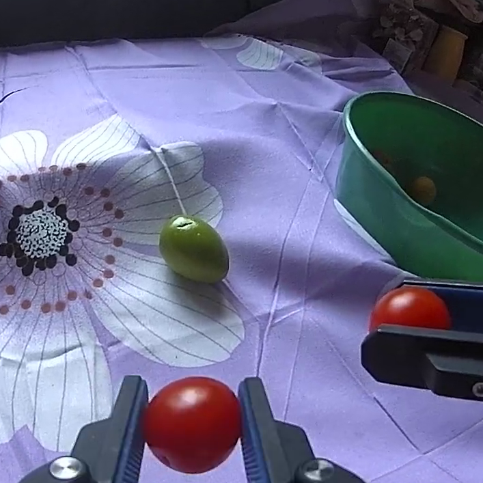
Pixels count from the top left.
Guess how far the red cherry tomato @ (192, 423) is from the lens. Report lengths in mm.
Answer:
101
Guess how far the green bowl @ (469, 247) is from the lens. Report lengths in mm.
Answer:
186
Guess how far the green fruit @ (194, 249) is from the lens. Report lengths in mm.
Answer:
229
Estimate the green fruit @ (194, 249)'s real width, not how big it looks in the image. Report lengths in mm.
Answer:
45
